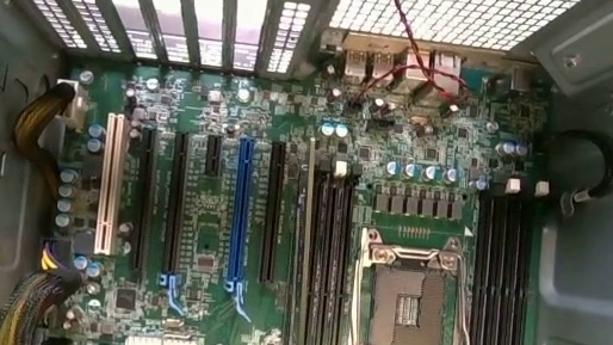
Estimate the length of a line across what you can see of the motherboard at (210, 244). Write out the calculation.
Real size ≈ 26.9 cm
Opposite edges: (56, 243), (475, 247)
Size in the image = √((475 − 56)² + (247 − 243)²) = 419 px
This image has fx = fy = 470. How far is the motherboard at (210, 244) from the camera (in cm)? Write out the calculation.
Distance = focal length × real size ÷ size in the image = 470 × 26.9 ÷ 419 = 30.2 cm
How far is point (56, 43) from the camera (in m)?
0.280
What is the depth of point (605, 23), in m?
0.221
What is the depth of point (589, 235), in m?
0.284
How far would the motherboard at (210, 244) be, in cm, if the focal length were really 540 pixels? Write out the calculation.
Distance = focal length × real size ÷ size in the image = 540 × 26.9 ÷ 419 = 34.7 cm
